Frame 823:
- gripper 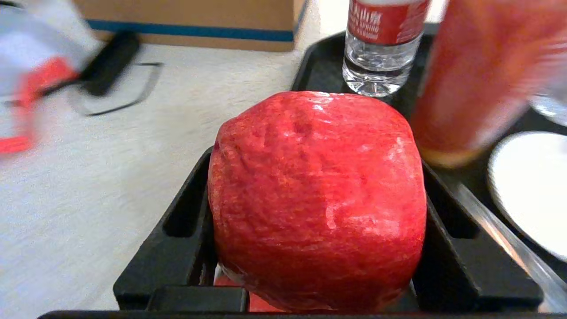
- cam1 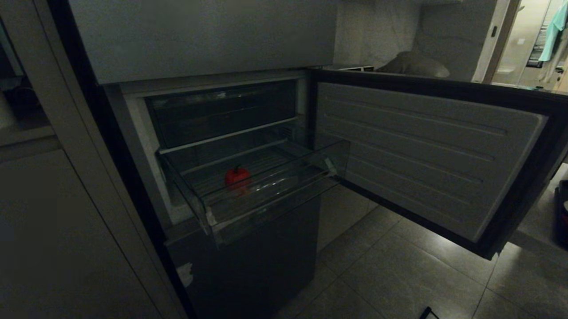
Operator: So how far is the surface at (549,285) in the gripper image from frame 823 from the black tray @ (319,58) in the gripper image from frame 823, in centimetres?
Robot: approx. 27.6 centimetres
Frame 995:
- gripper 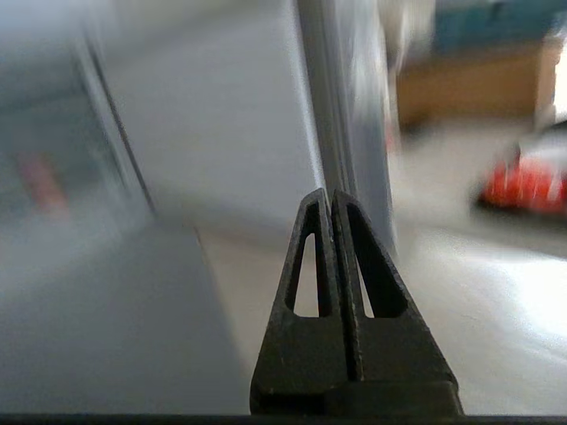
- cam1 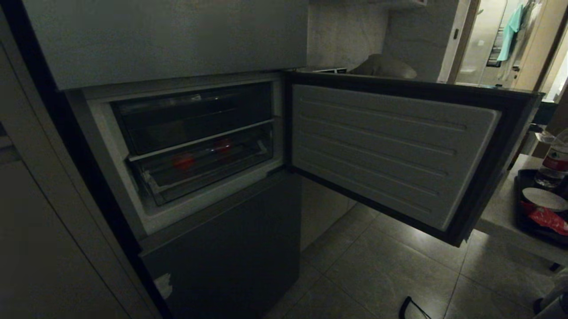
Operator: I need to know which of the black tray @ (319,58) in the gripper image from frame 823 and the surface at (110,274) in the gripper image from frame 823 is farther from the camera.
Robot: the black tray @ (319,58) in the gripper image from frame 823
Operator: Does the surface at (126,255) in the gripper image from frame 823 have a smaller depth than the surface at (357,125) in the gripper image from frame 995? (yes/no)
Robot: yes
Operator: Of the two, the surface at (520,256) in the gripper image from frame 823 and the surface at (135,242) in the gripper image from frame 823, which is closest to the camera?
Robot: the surface at (520,256) in the gripper image from frame 823
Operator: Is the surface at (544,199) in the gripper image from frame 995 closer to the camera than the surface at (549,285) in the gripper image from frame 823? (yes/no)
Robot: no
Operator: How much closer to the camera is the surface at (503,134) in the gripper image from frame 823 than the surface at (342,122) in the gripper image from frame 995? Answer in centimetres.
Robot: 18.2 centimetres
